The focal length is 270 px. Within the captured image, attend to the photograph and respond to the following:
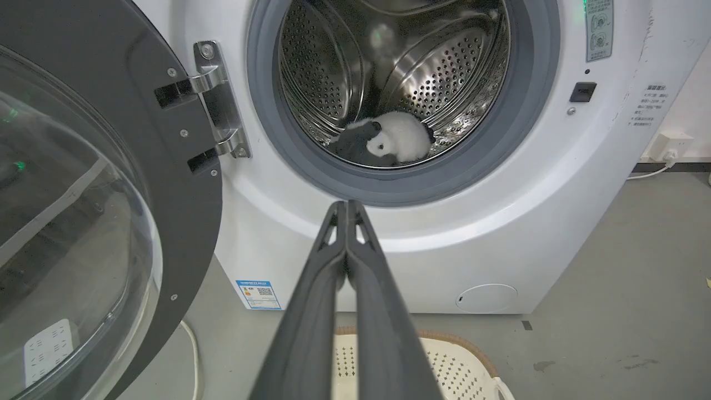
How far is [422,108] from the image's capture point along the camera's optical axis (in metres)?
0.703

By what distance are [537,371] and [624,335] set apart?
0.724 ft

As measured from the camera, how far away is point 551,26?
0.821ft

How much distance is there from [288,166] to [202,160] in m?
0.107

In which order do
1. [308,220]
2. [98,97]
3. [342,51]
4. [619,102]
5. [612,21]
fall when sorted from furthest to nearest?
[342,51]
[308,220]
[619,102]
[612,21]
[98,97]

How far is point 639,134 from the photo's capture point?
0.958 feet

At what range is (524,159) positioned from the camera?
0.345 m

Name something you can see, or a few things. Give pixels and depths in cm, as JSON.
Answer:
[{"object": "steel drum", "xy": [444, 71], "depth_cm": 65.3}]

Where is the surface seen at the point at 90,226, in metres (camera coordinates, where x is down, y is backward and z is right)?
(0.032, -0.245, -0.246)

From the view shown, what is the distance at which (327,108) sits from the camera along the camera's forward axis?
719 mm

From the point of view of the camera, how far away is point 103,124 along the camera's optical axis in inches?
8.45

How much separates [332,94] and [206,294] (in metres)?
0.599

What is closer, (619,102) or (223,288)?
(619,102)

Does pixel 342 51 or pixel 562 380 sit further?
pixel 342 51

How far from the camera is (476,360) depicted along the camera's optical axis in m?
0.385

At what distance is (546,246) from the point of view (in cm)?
41.5

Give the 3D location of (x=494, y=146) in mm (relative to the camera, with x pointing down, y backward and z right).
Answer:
(-60, -341, 182)
